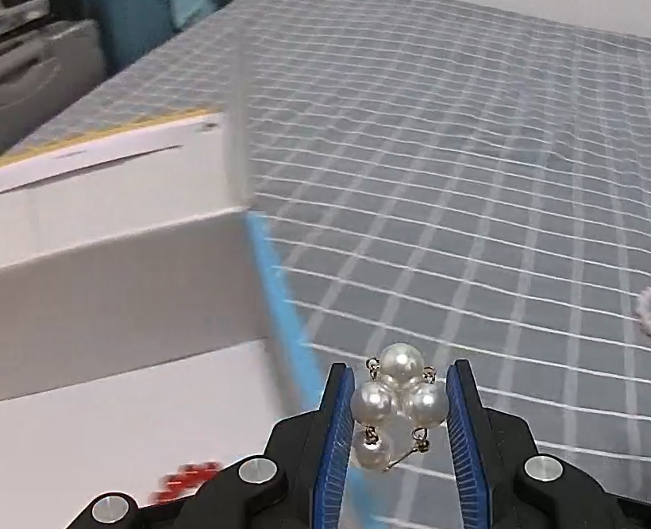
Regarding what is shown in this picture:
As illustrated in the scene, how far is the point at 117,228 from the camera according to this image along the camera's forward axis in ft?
1.567

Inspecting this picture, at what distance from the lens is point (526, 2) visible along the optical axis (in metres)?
0.963

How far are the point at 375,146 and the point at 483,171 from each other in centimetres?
14.4

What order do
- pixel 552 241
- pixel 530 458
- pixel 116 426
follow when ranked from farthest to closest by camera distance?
pixel 552 241
pixel 116 426
pixel 530 458

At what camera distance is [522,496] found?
6.8 centimetres

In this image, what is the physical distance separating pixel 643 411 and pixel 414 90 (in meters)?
0.622

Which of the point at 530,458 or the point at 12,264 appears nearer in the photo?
the point at 530,458

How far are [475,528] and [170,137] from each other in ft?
1.606

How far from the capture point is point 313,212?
500 millimetres

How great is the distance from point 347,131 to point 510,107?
0.908 ft

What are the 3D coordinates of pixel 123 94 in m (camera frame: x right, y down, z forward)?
(-0.378, -0.305, 0.803)

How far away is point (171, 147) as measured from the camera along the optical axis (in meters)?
0.486

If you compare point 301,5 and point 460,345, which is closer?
point 460,345

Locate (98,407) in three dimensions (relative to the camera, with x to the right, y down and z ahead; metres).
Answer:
(-0.169, 0.102, 0.319)

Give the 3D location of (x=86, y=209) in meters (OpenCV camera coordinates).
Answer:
(-0.253, -0.057, 0.468)

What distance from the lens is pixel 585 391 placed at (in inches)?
12.29

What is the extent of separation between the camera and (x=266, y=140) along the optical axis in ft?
2.093

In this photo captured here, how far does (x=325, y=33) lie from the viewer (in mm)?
943

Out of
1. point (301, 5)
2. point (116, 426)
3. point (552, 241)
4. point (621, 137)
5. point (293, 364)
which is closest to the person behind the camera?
point (293, 364)

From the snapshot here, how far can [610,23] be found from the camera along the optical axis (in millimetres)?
903

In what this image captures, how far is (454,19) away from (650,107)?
0.470m

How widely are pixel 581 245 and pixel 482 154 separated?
203 mm

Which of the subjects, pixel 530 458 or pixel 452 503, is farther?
pixel 452 503
